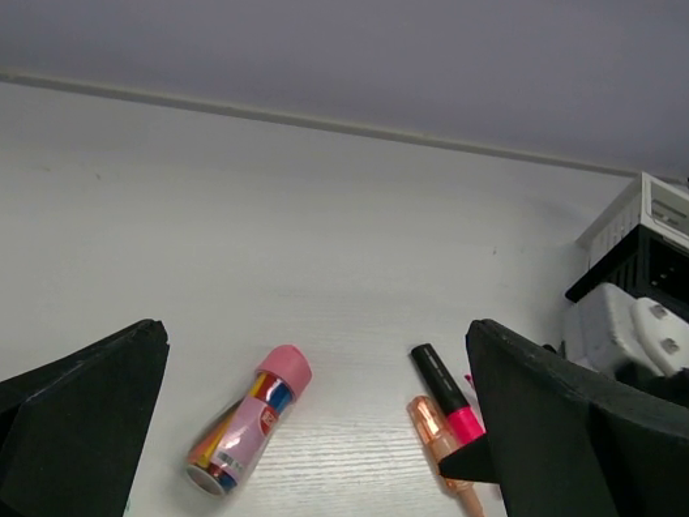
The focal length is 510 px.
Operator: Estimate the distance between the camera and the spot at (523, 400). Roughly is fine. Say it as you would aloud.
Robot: One hundred eight millimetres.
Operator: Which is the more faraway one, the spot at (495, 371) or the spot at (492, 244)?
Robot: The spot at (492, 244).
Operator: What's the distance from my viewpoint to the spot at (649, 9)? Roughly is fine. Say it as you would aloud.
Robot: Six hundred sixty-five millimetres.
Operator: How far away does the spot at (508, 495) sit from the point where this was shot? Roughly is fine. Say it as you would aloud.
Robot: One hundred nineteen millimetres.
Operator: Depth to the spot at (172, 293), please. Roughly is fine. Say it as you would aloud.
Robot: Four hundred sixty-eight millimetres.
